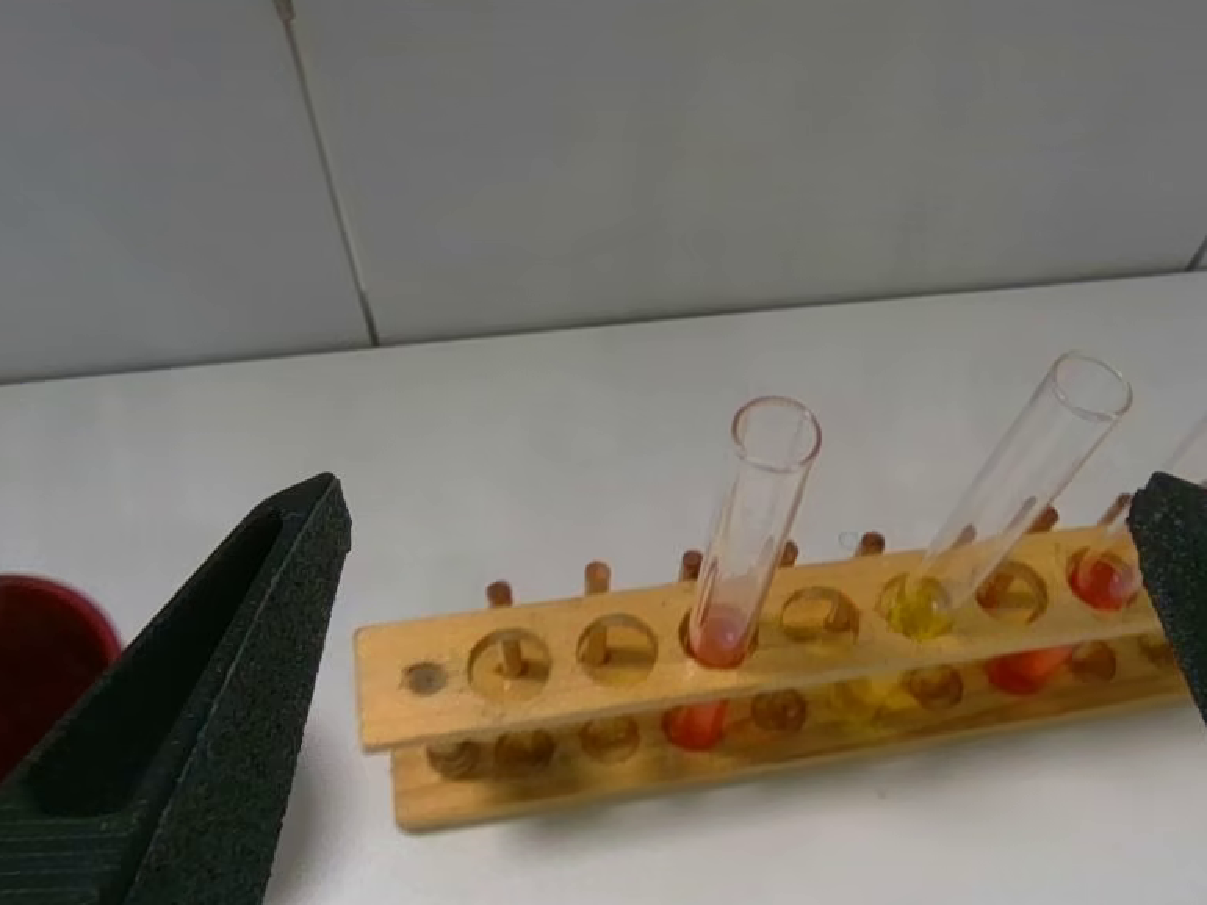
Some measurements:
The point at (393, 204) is 3 inches above the tabletop.
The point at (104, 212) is 3 inches above the tabletop.
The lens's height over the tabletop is 14 inches.
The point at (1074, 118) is 4 inches above the tabletop.
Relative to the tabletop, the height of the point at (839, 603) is 3 inches.
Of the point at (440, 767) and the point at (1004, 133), the point at (440, 767) is lower.
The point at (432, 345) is 0 inches above the tabletop.
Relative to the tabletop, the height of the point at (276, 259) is 2 inches.
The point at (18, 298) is 2 inches above the tabletop.
